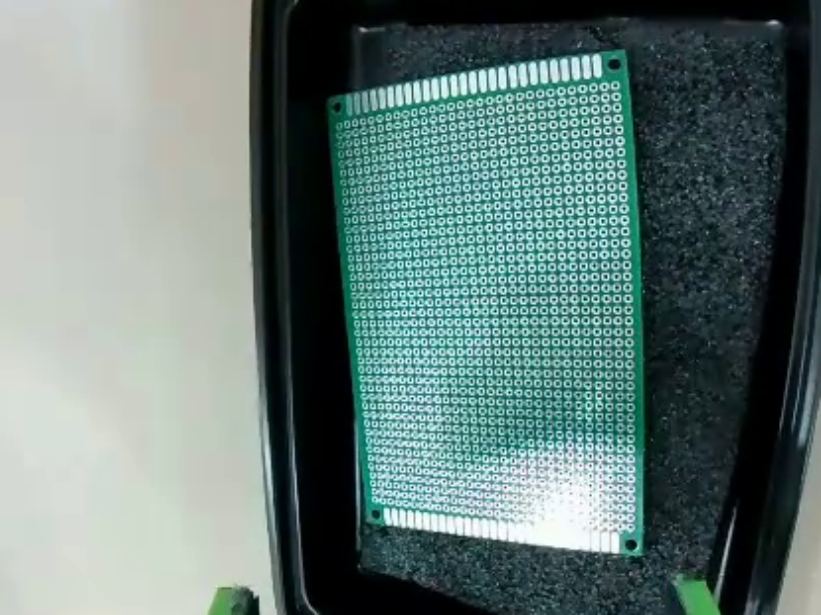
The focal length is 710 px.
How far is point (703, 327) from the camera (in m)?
0.153
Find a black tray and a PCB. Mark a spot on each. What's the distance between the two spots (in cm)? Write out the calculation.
Black tray: at (273, 309), depth ≈ 17.9 cm
PCB: at (493, 299), depth ≈ 17.2 cm
Offset across the image ≈ 5.6 cm
Depth offset = 17.9 − 17.2 = 0.7 cm
Distance = √(offset across the image² + depth offset²) = √(5.6² + 0.7²) = 5.6 cm
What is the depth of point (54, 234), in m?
0.251
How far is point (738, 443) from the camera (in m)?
0.156
